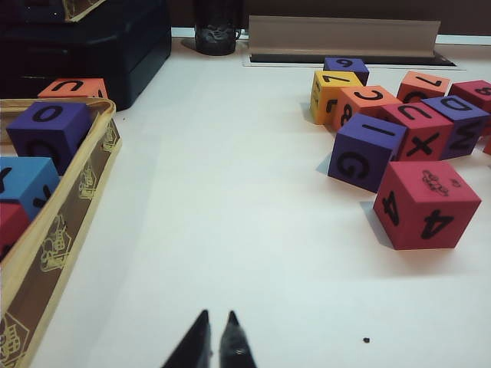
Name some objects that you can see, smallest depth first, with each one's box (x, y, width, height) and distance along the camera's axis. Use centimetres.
brown tray: [0, 98, 121, 270]; 21.1 cm
red cube: [0, 202, 30, 58]; 22.1 cm
blue cube: [0, 156, 59, 65]; 24.6 cm
red cube: [374, 161, 107, 89]; 24.9 cm
purple cube: [7, 100, 84, 75]; 30.3 cm
purple cube: [328, 113, 79, 79]; 31.5 cm
red cube: [378, 103, 75, 58]; 34.2 cm
purple cube: [421, 95, 68, 64]; 35.8 cm
orange cube: [38, 78, 69, 20]; 37.5 cm
orange cube: [332, 86, 68, 45]; 37.8 cm
yellow cube: [310, 71, 53, 54]; 41.0 cm
orange cube: [397, 71, 53, 33]; 41.6 cm
black case: [0, 0, 171, 110]; 41.7 cm
purple cube: [323, 57, 46, 29]; 46.7 cm
black cup: [193, 0, 50, 55]; 61.3 cm
gray metal bracket: [249, 15, 204, 50]; 66.2 cm

